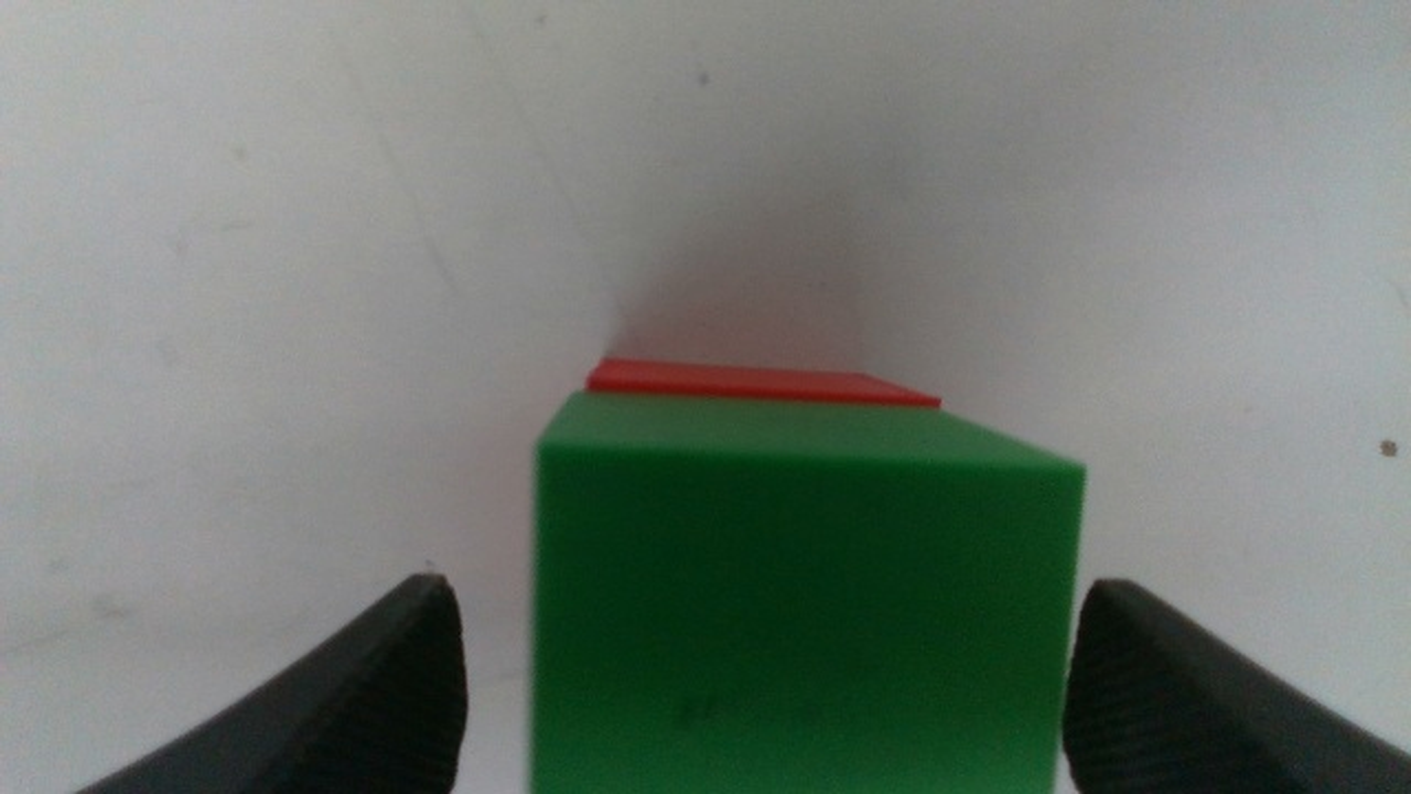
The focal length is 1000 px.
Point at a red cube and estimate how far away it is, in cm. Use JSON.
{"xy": [759, 384], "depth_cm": 16.8}
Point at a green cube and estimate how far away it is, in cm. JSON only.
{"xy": [805, 585], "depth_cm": 10.1}
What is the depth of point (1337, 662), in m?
0.204
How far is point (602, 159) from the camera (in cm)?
18.1
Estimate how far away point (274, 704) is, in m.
0.086
